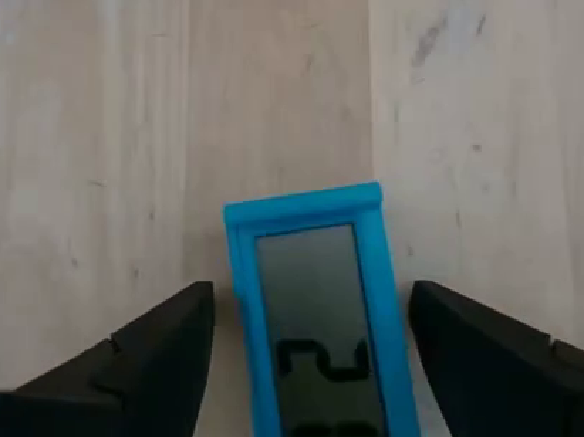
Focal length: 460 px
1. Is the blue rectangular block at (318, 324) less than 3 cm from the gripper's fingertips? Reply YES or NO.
YES
